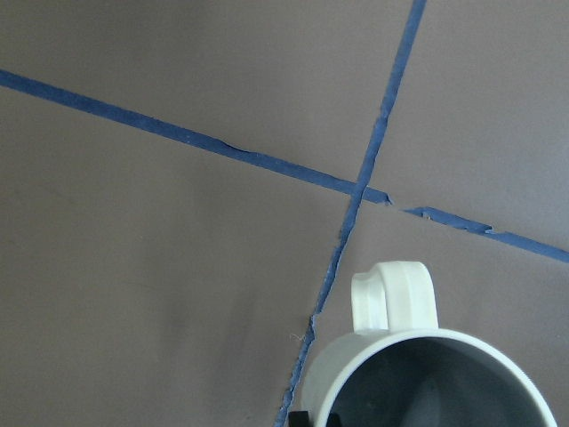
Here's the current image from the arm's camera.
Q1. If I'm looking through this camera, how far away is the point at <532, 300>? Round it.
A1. It's roughly 15 inches from the lens.

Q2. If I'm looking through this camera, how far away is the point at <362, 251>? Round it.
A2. It's roughly 13 inches from the lens.

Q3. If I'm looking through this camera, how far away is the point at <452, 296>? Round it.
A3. It's roughly 14 inches from the lens.

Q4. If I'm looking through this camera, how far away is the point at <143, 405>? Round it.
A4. It's roughly 13 inches from the lens.

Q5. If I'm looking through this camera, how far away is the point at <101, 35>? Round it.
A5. It's roughly 11 inches from the lens.

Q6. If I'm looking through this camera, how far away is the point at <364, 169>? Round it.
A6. It's roughly 13 inches from the lens.

